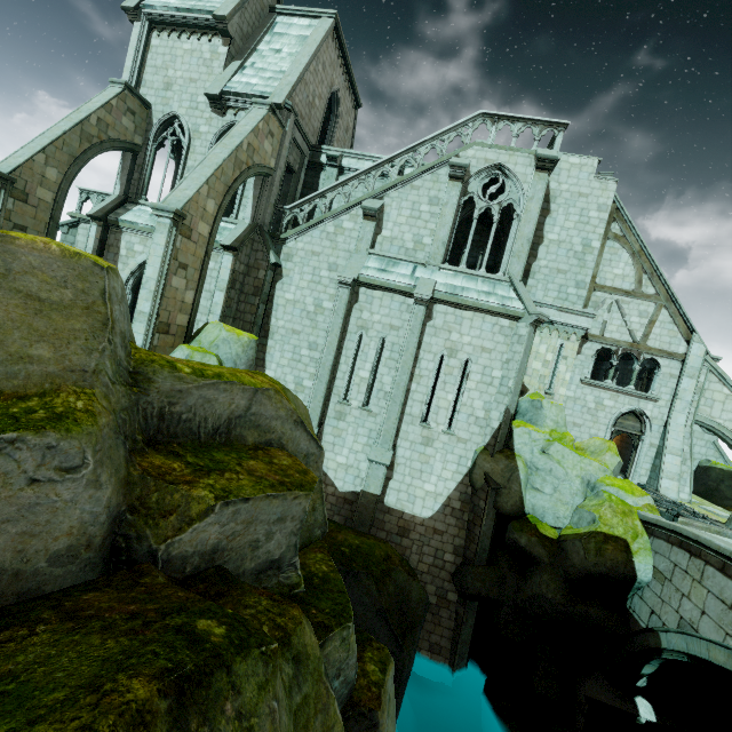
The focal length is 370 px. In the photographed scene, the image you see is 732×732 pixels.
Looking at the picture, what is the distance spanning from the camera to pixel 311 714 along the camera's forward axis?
3758 millimetres

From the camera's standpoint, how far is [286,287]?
1678 centimetres

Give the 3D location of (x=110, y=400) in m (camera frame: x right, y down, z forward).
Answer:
(-3.32, 0.45, 4.76)

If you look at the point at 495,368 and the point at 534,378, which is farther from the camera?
the point at 534,378

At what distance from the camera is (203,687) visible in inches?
97.0

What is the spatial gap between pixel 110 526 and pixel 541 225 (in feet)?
63.0

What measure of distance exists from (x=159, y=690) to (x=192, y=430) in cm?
430

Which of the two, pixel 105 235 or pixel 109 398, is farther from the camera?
pixel 105 235

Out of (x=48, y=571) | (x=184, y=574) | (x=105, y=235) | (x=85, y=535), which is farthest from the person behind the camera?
(x=105, y=235)

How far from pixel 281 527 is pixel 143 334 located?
9.11 meters

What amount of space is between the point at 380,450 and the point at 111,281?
10907 mm

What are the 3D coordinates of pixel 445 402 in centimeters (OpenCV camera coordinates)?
(315, 143, 1448)

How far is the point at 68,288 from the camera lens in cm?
477

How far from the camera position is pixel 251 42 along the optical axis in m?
17.5

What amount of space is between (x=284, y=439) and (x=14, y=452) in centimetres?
439

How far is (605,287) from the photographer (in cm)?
1727

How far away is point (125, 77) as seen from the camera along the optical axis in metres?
17.2

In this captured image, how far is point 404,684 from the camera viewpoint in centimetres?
1080

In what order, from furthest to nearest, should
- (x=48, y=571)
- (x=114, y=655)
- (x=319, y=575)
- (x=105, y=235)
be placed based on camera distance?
(x=105, y=235), (x=319, y=575), (x=48, y=571), (x=114, y=655)

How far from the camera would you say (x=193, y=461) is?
18.2ft

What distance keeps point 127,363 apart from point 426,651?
14.7 meters

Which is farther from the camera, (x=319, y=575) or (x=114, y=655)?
(x=319, y=575)

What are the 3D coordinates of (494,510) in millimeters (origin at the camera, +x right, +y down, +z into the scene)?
(4864, 5470, 13836)
